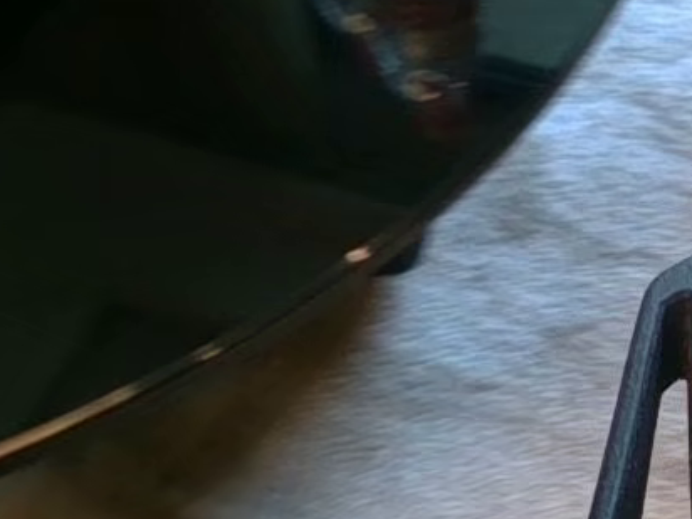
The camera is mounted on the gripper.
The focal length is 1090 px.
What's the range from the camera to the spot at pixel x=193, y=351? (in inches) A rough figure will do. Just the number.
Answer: 16
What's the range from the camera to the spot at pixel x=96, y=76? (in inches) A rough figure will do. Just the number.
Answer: 18
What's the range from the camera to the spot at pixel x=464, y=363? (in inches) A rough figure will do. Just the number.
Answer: 34
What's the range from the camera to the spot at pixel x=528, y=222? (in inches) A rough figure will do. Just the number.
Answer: 36
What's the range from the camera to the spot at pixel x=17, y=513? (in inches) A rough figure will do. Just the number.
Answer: 34
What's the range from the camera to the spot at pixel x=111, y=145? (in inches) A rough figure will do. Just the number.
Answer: 18
